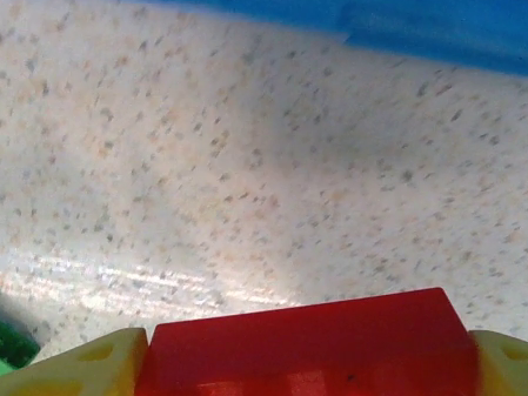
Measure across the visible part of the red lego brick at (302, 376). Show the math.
True size ≈ 6.2 cm
Edge pixels: (140, 376), (475, 376)
Size in the image = 475 − 140 = 335 px
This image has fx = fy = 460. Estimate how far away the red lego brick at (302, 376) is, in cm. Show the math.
Depth = focal length × true size / size in the image = 460 × 6.2 / 335 = 8.5 cm
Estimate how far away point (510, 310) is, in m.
0.190
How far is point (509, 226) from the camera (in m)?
0.180
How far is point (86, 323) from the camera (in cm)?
17.9
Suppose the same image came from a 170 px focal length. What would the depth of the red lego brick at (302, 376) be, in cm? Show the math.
Depth = focal length × true size / size in the image = 170 × 6.2 / 335 = 3.1 cm
